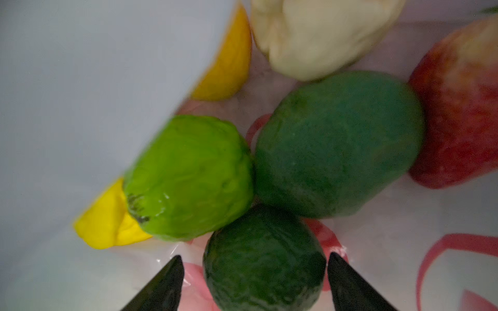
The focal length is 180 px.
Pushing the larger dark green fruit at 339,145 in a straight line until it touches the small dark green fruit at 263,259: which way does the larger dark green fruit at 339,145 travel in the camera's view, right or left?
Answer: left
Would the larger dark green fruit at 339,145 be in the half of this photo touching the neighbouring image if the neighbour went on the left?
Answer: no
